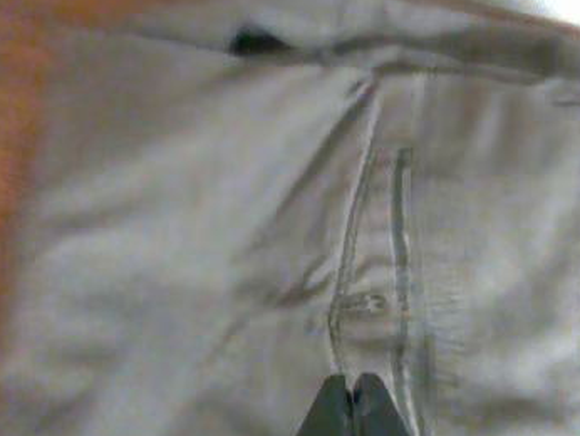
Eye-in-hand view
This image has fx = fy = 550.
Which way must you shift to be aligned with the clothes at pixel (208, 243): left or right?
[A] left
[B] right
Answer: A
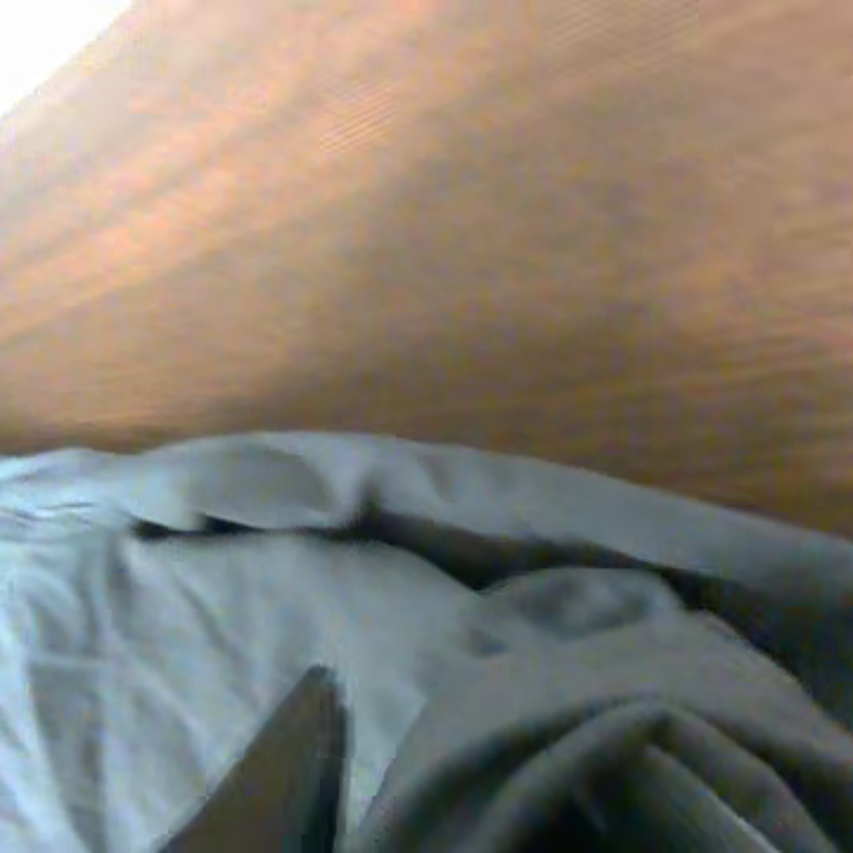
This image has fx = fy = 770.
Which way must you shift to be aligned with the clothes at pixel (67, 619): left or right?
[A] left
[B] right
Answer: A
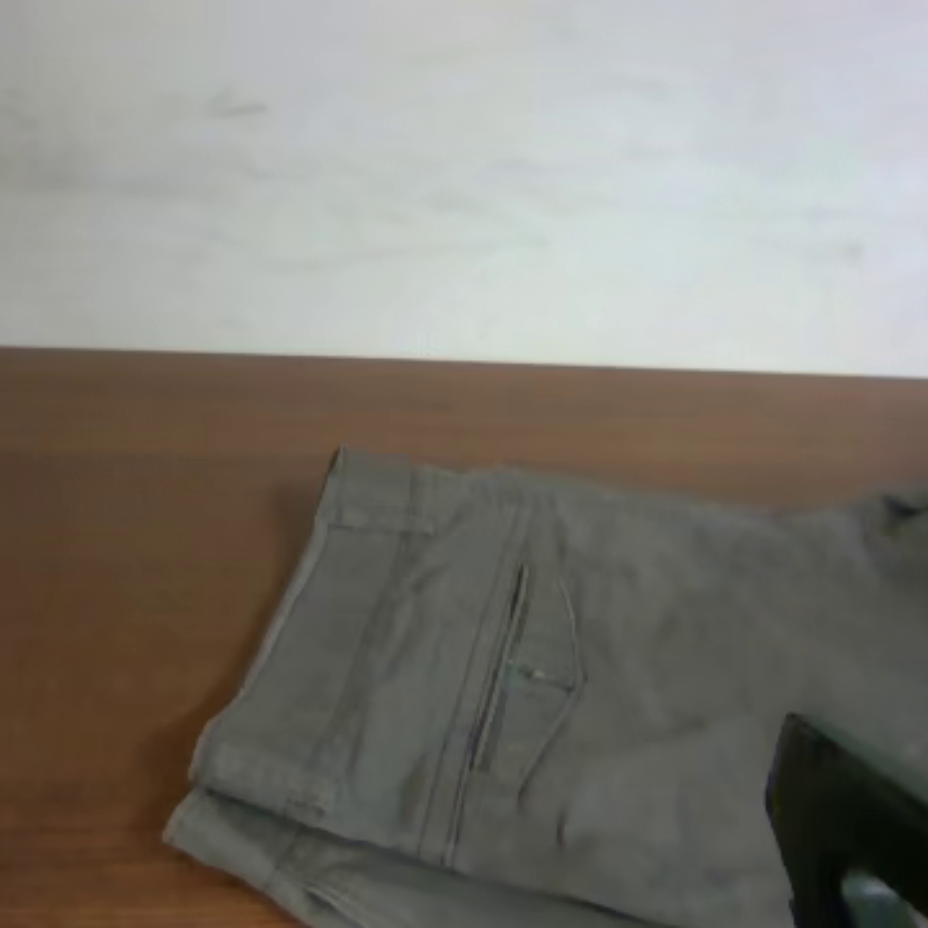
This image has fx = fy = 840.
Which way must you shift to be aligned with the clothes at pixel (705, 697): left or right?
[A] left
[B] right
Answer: B
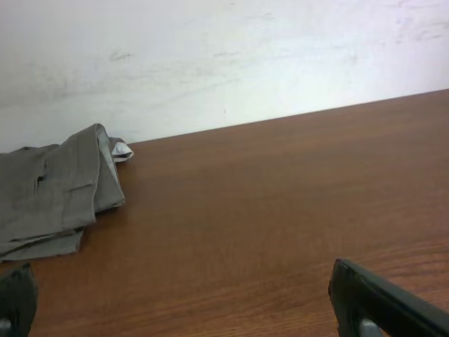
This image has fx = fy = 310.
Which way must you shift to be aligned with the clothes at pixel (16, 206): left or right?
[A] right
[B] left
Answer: B
